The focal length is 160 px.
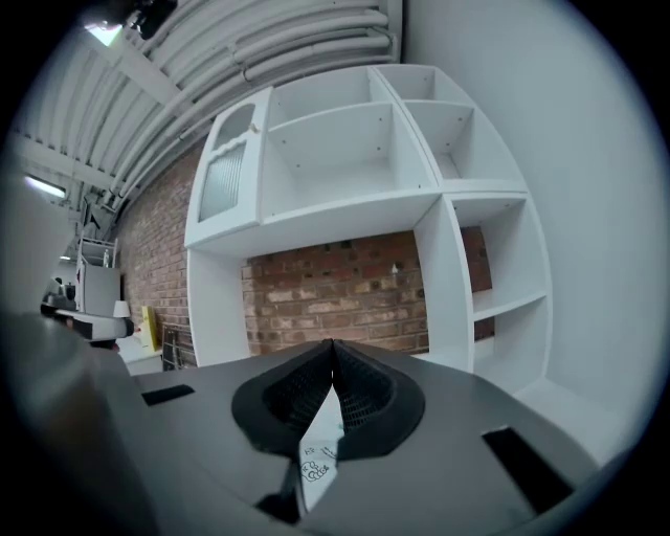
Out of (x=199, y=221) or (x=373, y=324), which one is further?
(x=373, y=324)

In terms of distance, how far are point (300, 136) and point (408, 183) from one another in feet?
1.203

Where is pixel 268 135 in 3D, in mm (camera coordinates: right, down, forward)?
(-205, -398, 387)

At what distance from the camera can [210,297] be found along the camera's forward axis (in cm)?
44.1

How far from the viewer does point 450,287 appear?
0.301m

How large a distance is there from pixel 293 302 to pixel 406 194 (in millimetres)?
547

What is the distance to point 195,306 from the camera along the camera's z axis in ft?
1.234

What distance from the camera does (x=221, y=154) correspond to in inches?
15.53

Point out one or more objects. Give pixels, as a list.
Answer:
- pouch (316, 462)

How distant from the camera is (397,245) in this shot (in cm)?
57.6

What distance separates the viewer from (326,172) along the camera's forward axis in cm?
58.4

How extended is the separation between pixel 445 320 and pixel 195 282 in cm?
71.3

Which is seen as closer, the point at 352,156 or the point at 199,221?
the point at 199,221

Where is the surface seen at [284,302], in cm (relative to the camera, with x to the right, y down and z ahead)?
(-21.0, 15.9, 63.0)

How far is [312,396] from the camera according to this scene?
0.248ft

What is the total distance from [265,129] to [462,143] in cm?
67.9

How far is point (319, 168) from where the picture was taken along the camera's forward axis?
0.582 metres

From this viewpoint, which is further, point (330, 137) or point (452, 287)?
point (330, 137)
